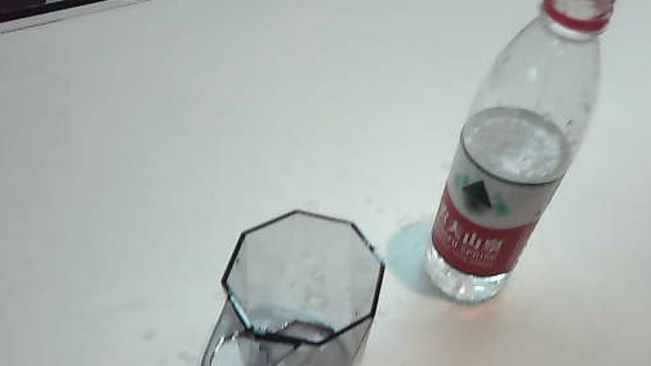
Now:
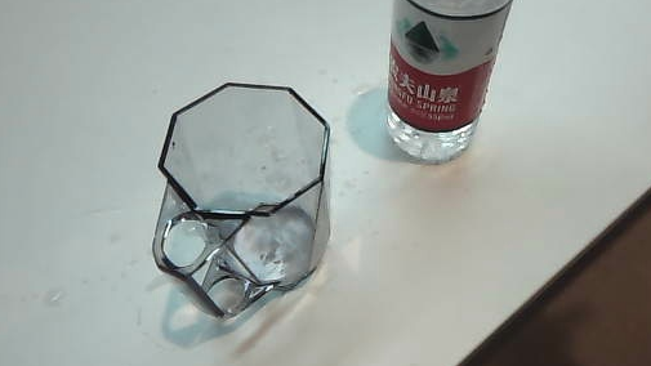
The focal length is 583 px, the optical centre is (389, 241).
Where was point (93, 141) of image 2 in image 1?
[144, 236]
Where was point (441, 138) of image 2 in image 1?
[476, 281]
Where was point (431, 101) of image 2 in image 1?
[475, 248]
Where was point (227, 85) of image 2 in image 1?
[294, 212]
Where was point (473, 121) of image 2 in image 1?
[510, 270]
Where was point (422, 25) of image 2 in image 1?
[480, 183]
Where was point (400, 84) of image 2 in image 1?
[447, 228]
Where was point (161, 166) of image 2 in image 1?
[224, 282]
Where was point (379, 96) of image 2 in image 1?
[420, 230]
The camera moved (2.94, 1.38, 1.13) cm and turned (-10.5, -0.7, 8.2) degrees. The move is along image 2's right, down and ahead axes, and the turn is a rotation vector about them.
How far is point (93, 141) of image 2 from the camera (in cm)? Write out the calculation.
Match in image 1: (144, 236)
Lens distortion: small
Without the rotation = (144, 236) rotated by (10.5, 0.7, -8.2) degrees = (143, 164)
Parallax in x = 143 - 93 = 50 px
Pixels from centre = 143 - 389 = -246 px
Depth = (focal length * move right - pixels from centre * move ahead) / parallax = (583 * 2.94 - (-246) * 1.13) / 50 = (1714.02 - (-277.98)) / 50 = 1992 / 50 = 39.8 cm
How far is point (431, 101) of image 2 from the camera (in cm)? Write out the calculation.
Match in image 1: (475, 248)
Lens distortion: small
Without the rotation = (475, 248) rotated by (10.5, 0.7, -8.2) degrees = (476, 127)
Parallax in x = 476 - 431 = 45 px
Pixels from centre = 476 - 389 = 87 px
Depth = (focal length * move right - pixels from centre * move ahead) / parallax = (583 * 2.94 - 87 * 1.13) / 45 = (1714.02 - 98.31) / 45 = 1615.71 / 45 = 35.9 cm
